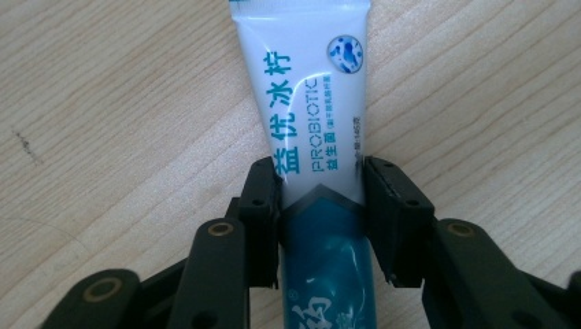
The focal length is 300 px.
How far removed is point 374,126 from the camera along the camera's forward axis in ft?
0.35

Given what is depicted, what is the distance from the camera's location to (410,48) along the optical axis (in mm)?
104

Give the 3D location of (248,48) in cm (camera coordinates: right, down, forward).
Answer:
(-1.1, -3.2, 8.1)

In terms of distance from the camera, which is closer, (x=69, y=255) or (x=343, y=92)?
(x=343, y=92)

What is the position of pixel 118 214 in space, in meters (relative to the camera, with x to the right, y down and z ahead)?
(-0.068, 0.020, 0.118)

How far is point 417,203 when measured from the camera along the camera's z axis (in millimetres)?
69

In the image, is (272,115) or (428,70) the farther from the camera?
(428,70)

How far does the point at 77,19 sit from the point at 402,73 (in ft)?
0.41

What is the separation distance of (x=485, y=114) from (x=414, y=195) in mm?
57

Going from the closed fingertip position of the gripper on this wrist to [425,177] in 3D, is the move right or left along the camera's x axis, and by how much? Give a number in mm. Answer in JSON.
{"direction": "right", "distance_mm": 39}

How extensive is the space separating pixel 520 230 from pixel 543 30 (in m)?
0.07

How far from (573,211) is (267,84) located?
0.379 ft

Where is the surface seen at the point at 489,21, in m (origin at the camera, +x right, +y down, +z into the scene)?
(0.069, -0.049, 0.101)

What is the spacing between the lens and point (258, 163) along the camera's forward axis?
10.5 cm

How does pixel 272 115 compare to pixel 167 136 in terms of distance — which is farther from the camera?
pixel 167 136

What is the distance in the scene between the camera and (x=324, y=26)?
0.262 ft

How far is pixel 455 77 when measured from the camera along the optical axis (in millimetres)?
104

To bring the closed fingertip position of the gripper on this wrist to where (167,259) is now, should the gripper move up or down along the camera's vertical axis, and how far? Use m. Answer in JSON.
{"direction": "down", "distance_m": 0.032}

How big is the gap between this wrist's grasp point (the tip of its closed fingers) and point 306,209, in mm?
32

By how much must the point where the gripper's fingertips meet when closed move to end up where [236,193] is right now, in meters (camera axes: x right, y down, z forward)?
(-0.031, 0.005, 0.001)

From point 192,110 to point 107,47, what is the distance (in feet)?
0.13

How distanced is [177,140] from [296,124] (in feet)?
0.18

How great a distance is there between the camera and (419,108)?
105 mm

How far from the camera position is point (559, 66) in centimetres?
10.1

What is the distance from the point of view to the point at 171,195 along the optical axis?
4.54 inches
